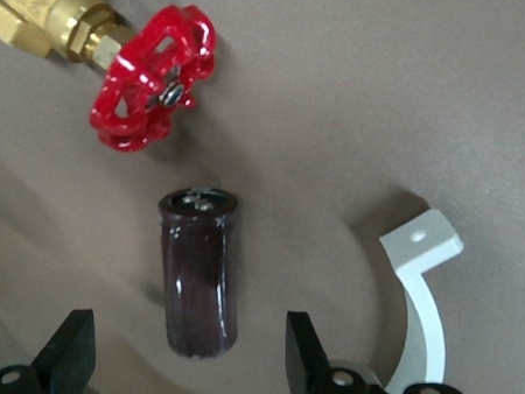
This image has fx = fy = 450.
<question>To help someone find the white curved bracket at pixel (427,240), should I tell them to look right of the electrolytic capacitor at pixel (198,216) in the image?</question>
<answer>yes</answer>
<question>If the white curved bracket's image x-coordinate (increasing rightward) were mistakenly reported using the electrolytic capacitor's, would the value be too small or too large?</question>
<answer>too small</answer>
